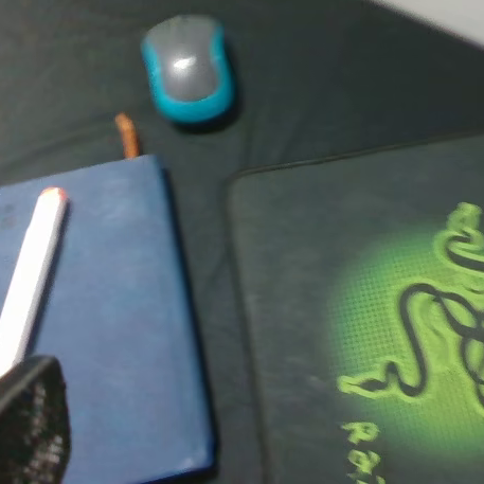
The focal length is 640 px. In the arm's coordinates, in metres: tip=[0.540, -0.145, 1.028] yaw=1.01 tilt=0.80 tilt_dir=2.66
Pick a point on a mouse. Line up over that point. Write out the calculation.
Mouse: at (189, 70)
Where the gripper would land: (323, 470)
Gap right in the picture ≈ -0.088 m
Gap up in the picture ≈ 0.267 m
Picture right, in the arm's axes = (cos(yaw), sin(yaw)) = (cos(1.01), sin(1.01)) = (0.532, 0.847)
Picture up, in the arm's axes = (-sin(yaw), cos(yaw)) = (-0.847, 0.532)
Move = gap right × picture right + gap up × picture up = -0.088 × (0.532, 0.847) + 0.267 × (-0.847, 0.532) = (-0.273, 0.068) m
New position = tip + move = (0.540, -0.145) + (-0.273, 0.068) = (0.267, -0.077) m
Distance to move = √((-0.273)² + 0.068²) = 0.281 m
Lined up before moving (within 0.02 m)? 0.281 ≥ 0.02, so no
